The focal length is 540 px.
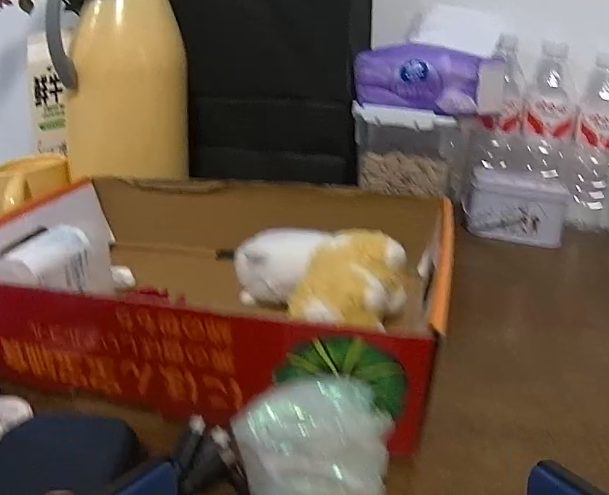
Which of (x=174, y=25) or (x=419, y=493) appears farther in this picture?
(x=174, y=25)

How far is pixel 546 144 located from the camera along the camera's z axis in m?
0.580

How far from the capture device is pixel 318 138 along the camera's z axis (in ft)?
1.981

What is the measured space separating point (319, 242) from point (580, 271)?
0.281 m

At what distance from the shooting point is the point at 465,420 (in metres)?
0.265

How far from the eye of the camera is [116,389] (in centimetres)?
26.2

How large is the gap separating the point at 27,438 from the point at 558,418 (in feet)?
0.897

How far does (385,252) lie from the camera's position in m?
0.341

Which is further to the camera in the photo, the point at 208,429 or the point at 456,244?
the point at 456,244

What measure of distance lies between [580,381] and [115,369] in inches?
10.77

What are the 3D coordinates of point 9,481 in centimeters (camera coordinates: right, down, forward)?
(-12.3, 8.9, 18.2)

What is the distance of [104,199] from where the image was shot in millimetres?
489

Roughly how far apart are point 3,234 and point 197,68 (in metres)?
0.348

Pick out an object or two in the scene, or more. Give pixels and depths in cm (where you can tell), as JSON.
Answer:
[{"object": "dark pouch", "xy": [52, 454], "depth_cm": 20.0}, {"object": "blurry clear crinkly wrap", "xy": [311, 457]}]

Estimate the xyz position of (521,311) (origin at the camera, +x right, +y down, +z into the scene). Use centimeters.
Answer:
(16.6, 4.6, 39.1)

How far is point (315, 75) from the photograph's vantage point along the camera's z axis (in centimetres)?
58.3

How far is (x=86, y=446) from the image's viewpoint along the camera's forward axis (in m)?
0.207
